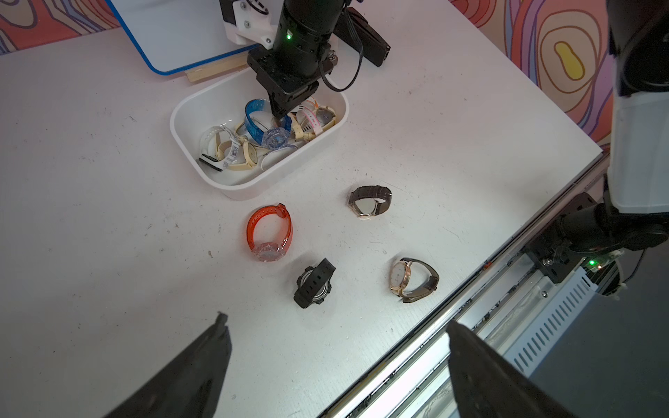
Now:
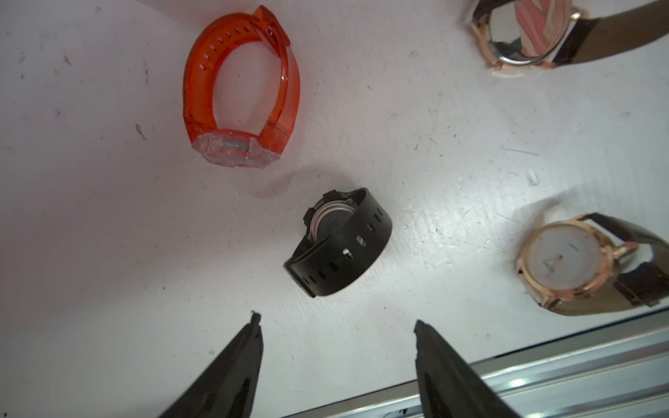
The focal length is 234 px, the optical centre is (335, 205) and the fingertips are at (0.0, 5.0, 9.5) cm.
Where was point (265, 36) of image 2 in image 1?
[281, 211]
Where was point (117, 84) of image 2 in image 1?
[203, 234]
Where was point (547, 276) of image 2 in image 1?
[395, 283]
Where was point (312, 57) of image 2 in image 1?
[295, 217]
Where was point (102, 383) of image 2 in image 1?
out of view
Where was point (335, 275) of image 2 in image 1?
[312, 290]
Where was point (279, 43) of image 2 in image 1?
[287, 213]
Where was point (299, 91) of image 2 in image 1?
[292, 229]
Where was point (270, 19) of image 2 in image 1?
[283, 206]
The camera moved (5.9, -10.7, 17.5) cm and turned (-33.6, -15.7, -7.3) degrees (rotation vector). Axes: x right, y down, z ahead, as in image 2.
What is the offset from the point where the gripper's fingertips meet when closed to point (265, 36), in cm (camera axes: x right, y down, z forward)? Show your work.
Match in image 1: (281, 211)
Lens distortion: small
With the camera's turn undone = (281, 211) rotated by (33.6, 15.7, 7.3) degrees = (354, 55)
Parallax in x = 354 - 265 = 89 px
Pixels from centre = 354 - 335 = 19 px
Depth = (focal length * move right - pixels from centre * move ahead) / parallax = (234 * 5.9 - 19 * 17.5) / 89 = (1380.6 - 332.5) / 89 = 1048.1 / 89 = 11.8 cm
Right of the camera: about -3.5 cm
Down from the camera: about -8.0 cm
Offset = (right, down, depth) - fingertips = (-3.5, -8.0, 11.8) - (0.0, 5.0, 9.5) = (-3.5, -13.0, 2.3) cm
Would closing now pinch that exact spot? no
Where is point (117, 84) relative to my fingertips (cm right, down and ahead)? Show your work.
Match in image 1: (203, 234)
Lens distortion: small
With the camera's turn undone = (203, 234) rotated by (33.6, 15.7, 7.3) degrees = (275, 78)
Parallax in x = 275 - 117 = 158 px
Pixels from centre = 275 - 335 = -60 px
Depth = (focal length * move right - pixels from centre * move ahead) / parallax = (234 * 5.9 - (-60) * 17.5) / 158 = (1380.6 - (-1050)) / 158 = 2430.6 / 158 = 15.4 cm
Right of the camera: about -14.4 cm
Down from the camera: about -7.5 cm
Offset = (right, down, depth) - fingertips = (-14.4, -7.5, 15.4) - (0.0, 5.0, 9.5) = (-14.4, -12.5, 5.9) cm
Would closing now pinch that exact spot? no
